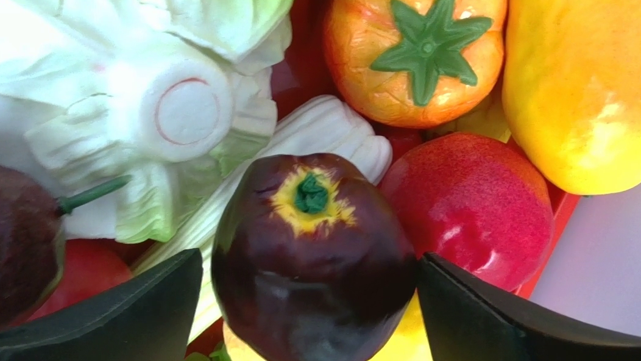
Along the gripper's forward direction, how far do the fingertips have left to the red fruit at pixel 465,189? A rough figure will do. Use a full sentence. The along-axis distance from the fingertips to the red fruit at pixel 465,189 works out to 0.02 metres.
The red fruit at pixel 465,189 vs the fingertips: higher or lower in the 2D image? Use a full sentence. In the 2D image, the red fruit at pixel 465,189 appears higher than the fingertips.
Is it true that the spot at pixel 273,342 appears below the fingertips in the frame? Yes.
